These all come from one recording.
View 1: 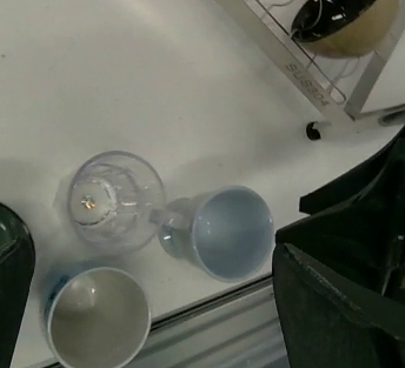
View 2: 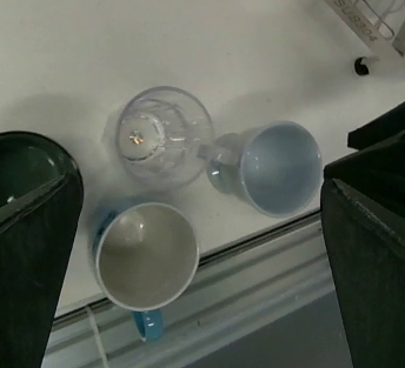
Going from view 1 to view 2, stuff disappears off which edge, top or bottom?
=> top
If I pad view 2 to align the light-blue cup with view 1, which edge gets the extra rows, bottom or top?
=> top
